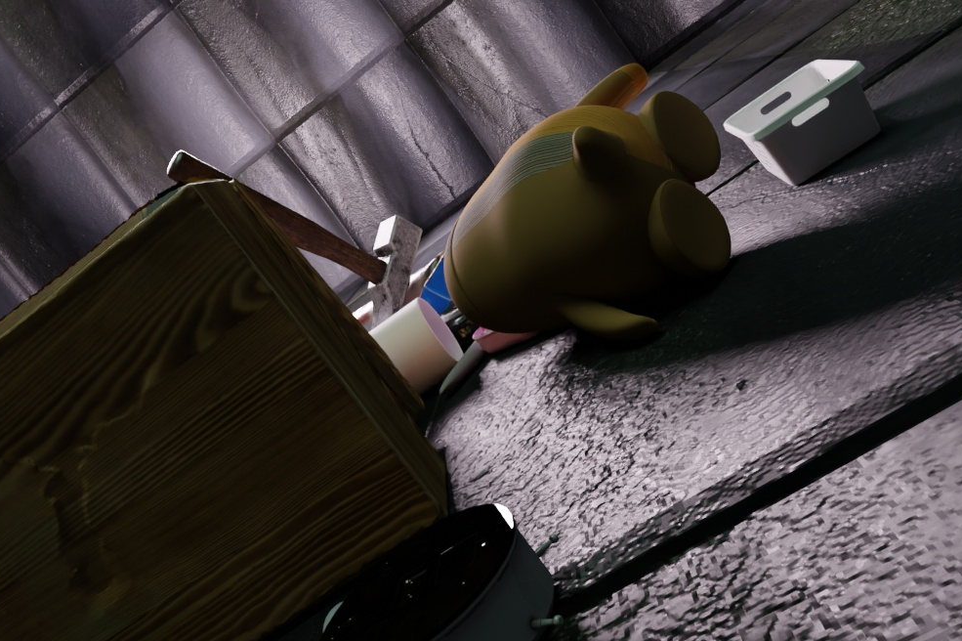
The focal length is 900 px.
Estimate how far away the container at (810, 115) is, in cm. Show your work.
Opposite edges: (745, 144), (863, 66)
Physical span ≈ 10.1 cm
Span in the image = √((863 − 745)² + (144 − 66)²) = 141 px
Distance from the camera = focal length × physical span / span in the image = 900 × 10.1 / 141 = 64.5 cm
